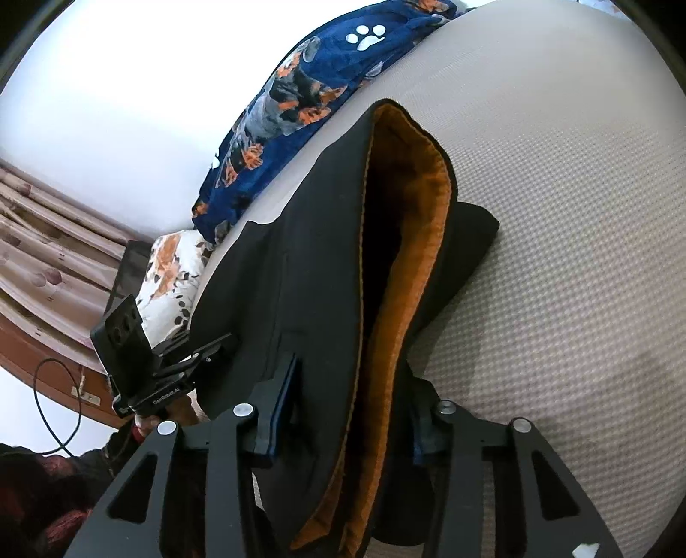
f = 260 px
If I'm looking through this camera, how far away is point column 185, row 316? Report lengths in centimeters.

Looks like 77.9 centimeters.

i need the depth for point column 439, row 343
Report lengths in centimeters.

Close to 11.5 centimeters.

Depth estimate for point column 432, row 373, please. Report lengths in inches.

4.4 inches or so.

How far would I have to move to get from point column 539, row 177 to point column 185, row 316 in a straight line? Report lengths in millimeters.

Around 938 millimeters.

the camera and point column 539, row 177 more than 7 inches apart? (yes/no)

no

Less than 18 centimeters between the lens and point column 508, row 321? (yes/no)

yes

